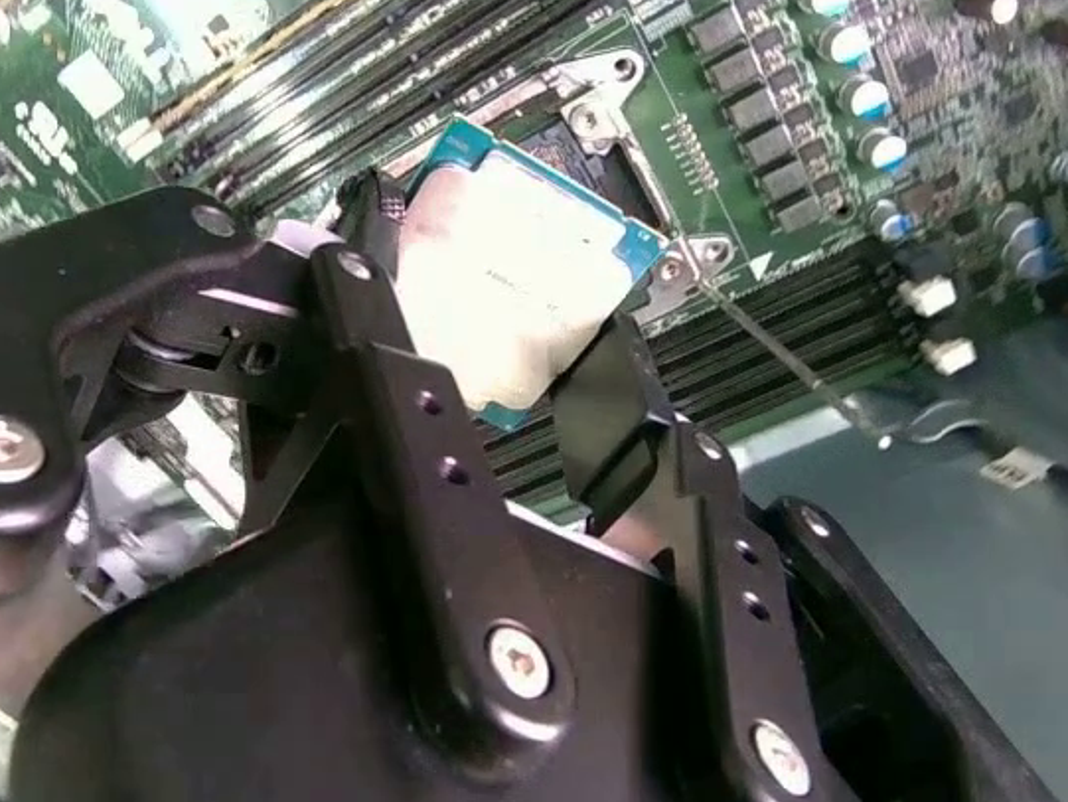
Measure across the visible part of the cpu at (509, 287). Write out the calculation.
True size ≈ 4.5 cm
Endpoints: (400, 219), (592, 339)
Size in pixels = √((592 − 400)² + (339 − 219)²) = 226 px
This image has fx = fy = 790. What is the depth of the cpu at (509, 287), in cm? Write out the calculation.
Distance = focal length × true size ÷ size in pixels = 790 × 4.5 ÷ 226 = 15.7 cm
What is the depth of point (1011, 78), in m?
0.18
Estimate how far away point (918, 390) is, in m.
0.22
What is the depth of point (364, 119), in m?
0.20
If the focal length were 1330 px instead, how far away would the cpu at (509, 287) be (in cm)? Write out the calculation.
Distance = focal length × true size ÷ size in pixels = 1330 × 4.5 ÷ 226 = 26.5 cm
